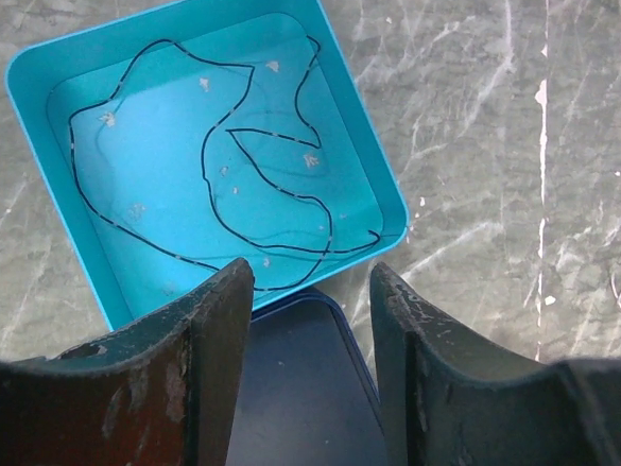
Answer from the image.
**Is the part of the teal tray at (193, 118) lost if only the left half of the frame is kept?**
no

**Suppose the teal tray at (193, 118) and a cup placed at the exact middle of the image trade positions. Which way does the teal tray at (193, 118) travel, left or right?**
right

